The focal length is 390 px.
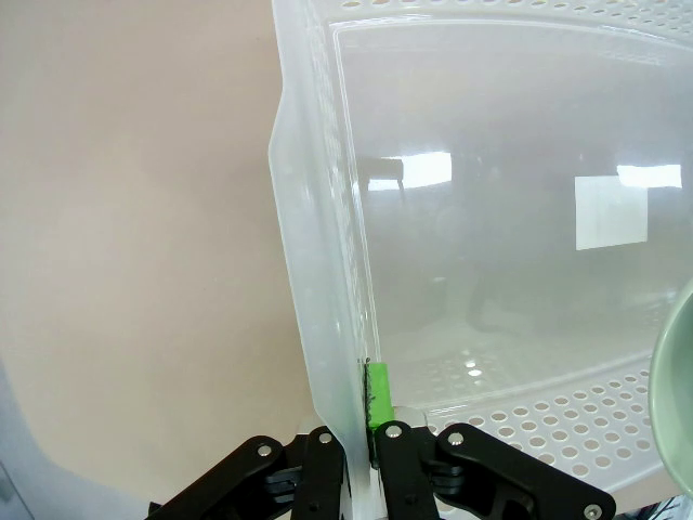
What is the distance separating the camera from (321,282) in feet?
0.323

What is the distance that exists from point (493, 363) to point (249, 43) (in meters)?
0.230

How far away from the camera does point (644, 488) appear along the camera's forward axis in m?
0.213

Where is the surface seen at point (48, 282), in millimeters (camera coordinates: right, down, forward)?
(-253, 14, 265)

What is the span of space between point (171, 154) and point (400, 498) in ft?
0.728

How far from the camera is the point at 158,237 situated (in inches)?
9.19

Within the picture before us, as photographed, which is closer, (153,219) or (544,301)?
(544,301)

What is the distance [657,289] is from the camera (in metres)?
0.197

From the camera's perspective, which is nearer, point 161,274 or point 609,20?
point 609,20

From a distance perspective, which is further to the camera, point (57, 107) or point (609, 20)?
point (57, 107)

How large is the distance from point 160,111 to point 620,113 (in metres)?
0.276

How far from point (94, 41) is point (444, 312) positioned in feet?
0.991

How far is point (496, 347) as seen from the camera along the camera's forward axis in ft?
0.680

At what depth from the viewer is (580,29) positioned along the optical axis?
0.164 m

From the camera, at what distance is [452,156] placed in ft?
0.665

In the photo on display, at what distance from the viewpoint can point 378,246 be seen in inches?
8.54

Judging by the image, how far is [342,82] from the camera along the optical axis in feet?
0.644

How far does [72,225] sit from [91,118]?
0.270 feet

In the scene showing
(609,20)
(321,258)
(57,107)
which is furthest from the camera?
(57,107)

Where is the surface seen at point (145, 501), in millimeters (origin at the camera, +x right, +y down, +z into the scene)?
(-201, 236, 308)

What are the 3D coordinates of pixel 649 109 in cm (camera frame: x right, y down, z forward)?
(18.1, -9.3, 17.0)

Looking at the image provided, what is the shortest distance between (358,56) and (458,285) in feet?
0.443

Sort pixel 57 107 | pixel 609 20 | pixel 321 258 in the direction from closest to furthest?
pixel 321 258 < pixel 609 20 < pixel 57 107
